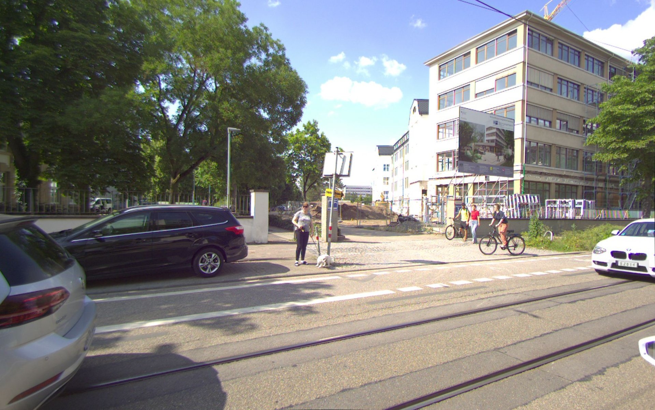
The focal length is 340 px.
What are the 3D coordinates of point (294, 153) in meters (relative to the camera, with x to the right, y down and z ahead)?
(-4.72, -6.87, 45.02)

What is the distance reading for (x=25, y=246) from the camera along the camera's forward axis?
2037 mm

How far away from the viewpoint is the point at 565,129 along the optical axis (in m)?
39.5

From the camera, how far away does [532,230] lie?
15.5 metres

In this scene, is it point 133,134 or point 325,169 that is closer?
point 325,169

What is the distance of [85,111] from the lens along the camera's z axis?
47.9 feet

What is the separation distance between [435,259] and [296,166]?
34.0 meters

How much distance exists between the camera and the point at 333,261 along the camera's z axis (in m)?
9.22

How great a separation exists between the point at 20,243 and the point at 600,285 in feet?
28.9

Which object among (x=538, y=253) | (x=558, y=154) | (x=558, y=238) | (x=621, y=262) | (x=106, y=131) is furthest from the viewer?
(x=558, y=154)

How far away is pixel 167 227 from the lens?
22.4ft

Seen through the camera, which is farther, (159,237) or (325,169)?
(325,169)

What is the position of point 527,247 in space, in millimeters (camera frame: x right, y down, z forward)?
(8280, 1621, 14108)

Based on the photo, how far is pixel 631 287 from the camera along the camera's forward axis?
655 centimetres

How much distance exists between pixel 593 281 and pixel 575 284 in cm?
56

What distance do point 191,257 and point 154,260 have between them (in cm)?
72

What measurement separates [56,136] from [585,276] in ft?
68.0

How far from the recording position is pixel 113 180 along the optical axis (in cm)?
1682

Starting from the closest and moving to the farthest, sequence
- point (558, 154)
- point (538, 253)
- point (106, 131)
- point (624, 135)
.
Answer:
point (538, 253) → point (106, 131) → point (624, 135) → point (558, 154)

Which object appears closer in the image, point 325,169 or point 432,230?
point 325,169

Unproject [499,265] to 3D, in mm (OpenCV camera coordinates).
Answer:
(4620, 1508, 9134)

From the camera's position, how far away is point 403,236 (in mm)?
16283

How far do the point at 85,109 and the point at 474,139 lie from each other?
19.5 metres
